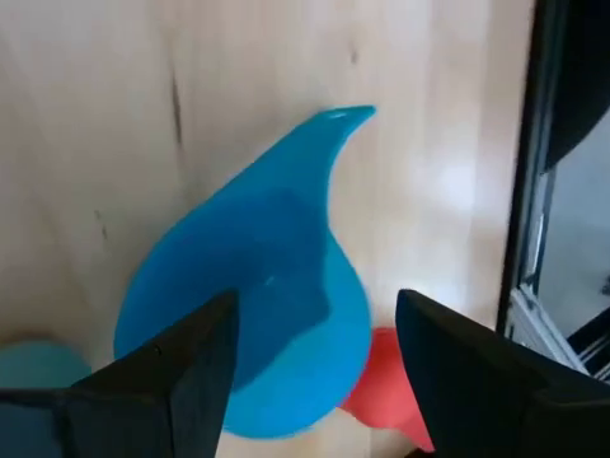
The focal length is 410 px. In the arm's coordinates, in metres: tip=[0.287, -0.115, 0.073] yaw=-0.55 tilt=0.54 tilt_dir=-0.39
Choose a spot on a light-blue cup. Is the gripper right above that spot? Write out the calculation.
Light-blue cup: at (253, 229)
Where the gripper would land: (279, 281)
Error right in the image ≈ -0.001 m
Error up in the image ≈ 0.013 m
Image right, in the arm's axes = (cos(yaw), sin(yaw)) = (cos(-0.55), sin(-0.55)) = (0.853, -0.523)
Image up, in the arm's axes = (-sin(yaw), cos(yaw)) = (0.523, 0.853)
Move = error right · image right + error up · image up = -0.001 · (0.853, -0.523) + 0.013 · (0.523, 0.853) = (0.006, 0.012) m
New position = tip + move = (0.287, -0.115) + (0.006, 0.012) = (0.293, -0.103) m
Length of the move = √(0.006² + 0.012²) = 0.013 m
Lined up (within 0.02 m)? 0.013 < 0.02, so yes
